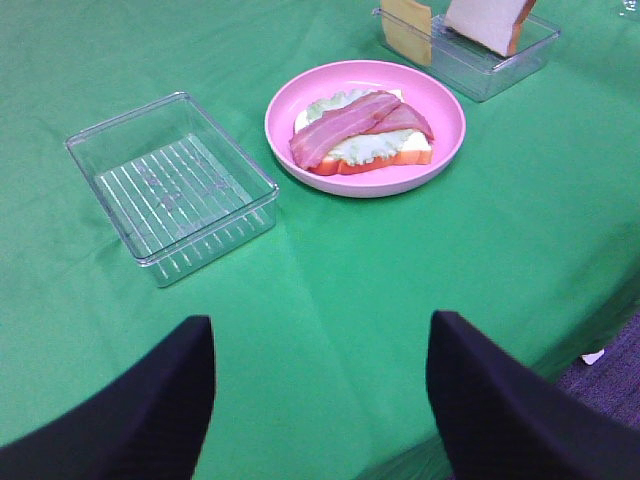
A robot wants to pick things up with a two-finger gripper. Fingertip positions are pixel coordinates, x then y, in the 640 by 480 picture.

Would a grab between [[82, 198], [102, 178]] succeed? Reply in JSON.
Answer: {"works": false, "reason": "off_balance"}

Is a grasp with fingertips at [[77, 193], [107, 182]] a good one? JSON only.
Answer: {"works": true}

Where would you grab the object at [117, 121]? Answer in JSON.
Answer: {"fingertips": [[208, 167], [249, 144]]}

